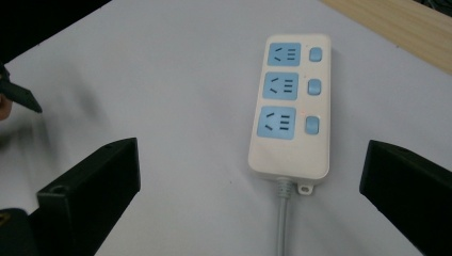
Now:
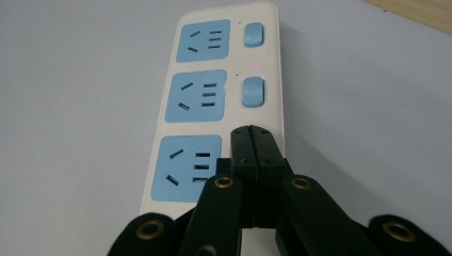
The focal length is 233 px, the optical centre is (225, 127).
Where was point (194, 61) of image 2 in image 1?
[278, 66]
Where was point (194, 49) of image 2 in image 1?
[278, 59]
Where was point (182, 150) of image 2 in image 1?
[273, 113]
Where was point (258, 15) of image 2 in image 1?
[318, 42]
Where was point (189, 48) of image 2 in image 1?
[275, 58]
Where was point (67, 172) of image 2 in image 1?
[188, 123]
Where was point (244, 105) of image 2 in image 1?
[309, 93]
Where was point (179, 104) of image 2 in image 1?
[270, 89]
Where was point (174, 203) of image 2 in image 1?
[269, 138]
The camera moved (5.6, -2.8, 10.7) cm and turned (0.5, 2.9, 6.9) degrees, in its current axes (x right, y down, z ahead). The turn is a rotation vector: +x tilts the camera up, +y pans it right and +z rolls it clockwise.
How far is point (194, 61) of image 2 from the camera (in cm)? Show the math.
In image 1: (278, 66)
Lens distortion: small
With the camera's turn undone = (278, 66) rotated by (-0.5, -2.9, -6.9) degrees = (258, 64)
Parallax in x = 258 - 194 = 64 px
Pixels from centre = 258 - 225 = 33 px
Depth = (focal length * move right - pixels from centre * move ahead) / parallax = (233 * 5.6 - 33 * 10.7) / 64 = (1304.8 - 353.1) / 64 = 951.7 / 64 = 14.9 cm
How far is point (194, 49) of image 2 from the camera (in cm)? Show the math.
In image 1: (278, 59)
Lens distortion: small
With the camera's turn undone = (278, 59) rotated by (-0.5, -2.9, -6.9) degrees = (257, 57)
Parallax in x = 257 - 194 = 63 px
Pixels from centre = 257 - 225 = 32 px
Depth = (focal length * move right - pixels from centre * move ahead) / parallax = (233 * 5.6 - 32 * 10.7) / 63 = (1304.8 - 342.4) / 63 = 962.4 / 63 = 15.3 cm
